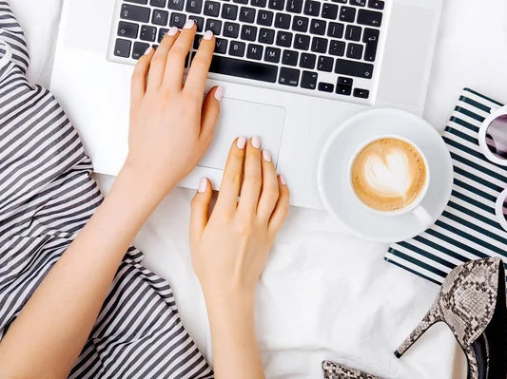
[request] Does a 70 mm opening suffice to grasp the white saucer across its width? Yes or no?
[reply] no
[request] Give me the width of the white coffee cup, please. (Unit: mm) Roughly is fine.
[reply] Just about 76 mm.
[request] What's the as-the-crow-flies distance from the white coffee cup at (418,199) to the white saucer at (341,168)? (Unit: mm) Roughly is fine.
[reply] Best guess: 92 mm.
[request] The keyboard key at (243,68) is how far from the camera? (Unit: mm) Roughly is fine.
[reply] 890 mm, roughly.
